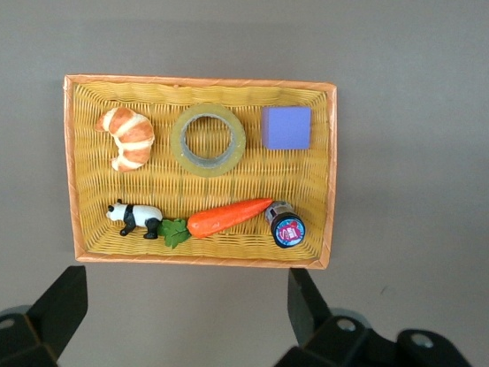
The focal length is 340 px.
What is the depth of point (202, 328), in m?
0.62
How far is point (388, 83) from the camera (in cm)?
55.6
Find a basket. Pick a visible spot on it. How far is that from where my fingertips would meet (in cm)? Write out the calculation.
Where the fingertips would meet: pixel (187, 288), depth ≈ 16.4 cm
Basket: pixel (299, 177), depth ≈ 56.9 cm
Forward = object depth − fingertip depth = 56.9 − 16.4 = 40.5 cm
Right of the fingertips ≈ 16.1 cm
Down from the fingertips ≈ -3.1 cm
Total distance = √(forward² + right² + down²) = √(40.5² + 16.1² + (-3.1)²) = 43.7 cm
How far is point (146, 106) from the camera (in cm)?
55.7
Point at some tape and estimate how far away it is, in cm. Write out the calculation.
Position in the image: (202, 167)
Edges: (181, 114), (233, 166)
Size in the image = √((233 − 181)² + (166 − 114)²) = 74 px
Real size ≈ 11.0 cm
Distance from the camera = focal length × real size ÷ size in the image = 340 × 11.0 ÷ 74 = 50.5 cm
